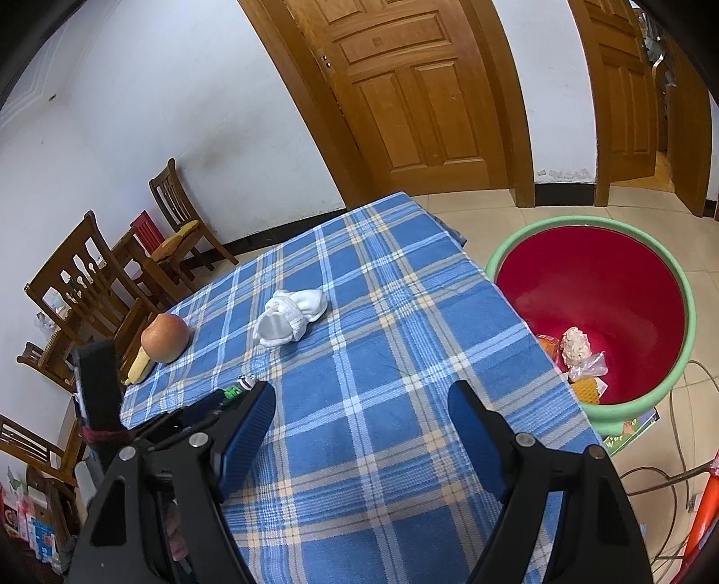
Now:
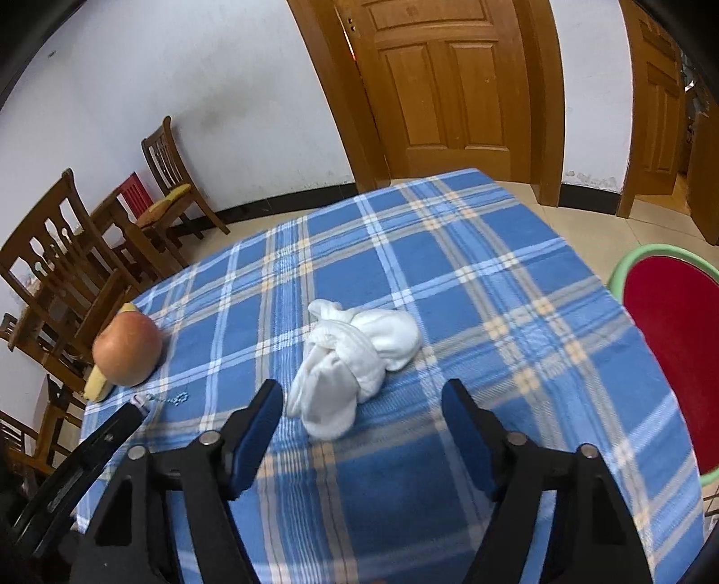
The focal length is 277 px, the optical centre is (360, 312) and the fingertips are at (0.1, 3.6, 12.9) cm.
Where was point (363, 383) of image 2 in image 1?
[292, 325]
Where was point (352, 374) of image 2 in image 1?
[286, 321]
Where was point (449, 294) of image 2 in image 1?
[354, 280]
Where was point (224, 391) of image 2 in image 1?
[228, 351]
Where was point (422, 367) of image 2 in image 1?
[331, 320]
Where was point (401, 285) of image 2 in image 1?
[329, 280]
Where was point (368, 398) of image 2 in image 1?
[298, 337]
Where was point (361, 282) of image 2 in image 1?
[309, 281]
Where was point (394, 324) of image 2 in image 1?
[307, 294]
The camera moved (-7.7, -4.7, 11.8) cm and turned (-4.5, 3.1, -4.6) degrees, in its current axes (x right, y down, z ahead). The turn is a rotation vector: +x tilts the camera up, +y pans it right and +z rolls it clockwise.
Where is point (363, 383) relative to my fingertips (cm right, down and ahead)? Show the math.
Same point in image 1: (292, 325)
Lens distortion: small
Without the rotation = (292, 325) rotated by (4.5, -3.1, 4.6) degrees = (276, 297)
Disparity in x = 276 − 363 = -87 px
Pixels from centre = 276 − 360 = -84 px
Depth = (focal length × move right − pixels from centre × move ahead) / disparity = (277 × (-7.7) − (-84) × 11.8) / (-87) = (-2132.9 − (-991.2)) / (-87) = -1141.7 / (-87) = 13.1 cm
Right of the camera ≈ 0.2 cm
Down from the camera ≈ 3.5 cm
Offset = (right, down, depth) − fingertips = (0.2, 3.5, 13.1) − (0.1, 3.6, 12.9) = (0.1, -0.1, 0.2) cm
If I closed now, would that point be between the fingertips? yes
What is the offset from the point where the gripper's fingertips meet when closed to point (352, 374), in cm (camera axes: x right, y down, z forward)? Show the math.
Same point in image 1: (286, 321)
Lens distortion: small
Without the rotation = (286, 321) rotated by (4.5, -3.1, 4.6) degrees = (270, 293)
Disparity in x = 270 − 352 = -82 px
Pixels from centre = 270 − 360 = -90 px
Depth = (focal length × move right − pixels from centre × move ahead) / disparity = (277 × (-7.7) − (-90) × 11.8) / (-82) = (-2132.9 − (-1062)) / (-82) = -1070.9 / (-82) = 13.1 cm
Right of the camera = (x − centre x) × depth / focal length = (352 − 360) × 13.1 / 277 = -0.4 cm
Down from the camera = (y − centre y) × depth / focal length = (374 − 312) × 13.1 / 277 = 2.9 cm
Offset = (right, down, depth) − fingertips = (-0.4, 2.9, 13.1) − (0.1, 3.6, 12.9) = (-0.5, -0.7, 0.2) cm
If I closed now, would that point be between the fingertips? yes
